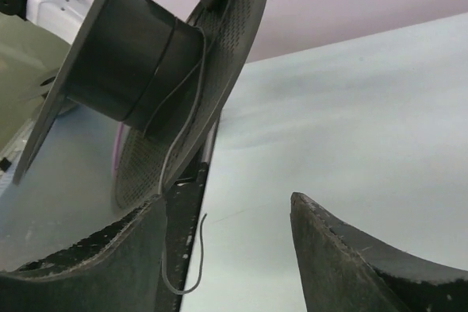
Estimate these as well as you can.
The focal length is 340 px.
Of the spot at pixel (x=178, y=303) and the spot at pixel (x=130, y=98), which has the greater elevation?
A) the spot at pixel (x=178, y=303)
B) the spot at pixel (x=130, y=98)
B) the spot at pixel (x=130, y=98)

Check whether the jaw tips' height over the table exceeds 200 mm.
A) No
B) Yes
B) Yes

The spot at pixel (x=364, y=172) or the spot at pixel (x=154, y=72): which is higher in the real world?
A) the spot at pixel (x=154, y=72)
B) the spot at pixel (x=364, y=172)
A) the spot at pixel (x=154, y=72)

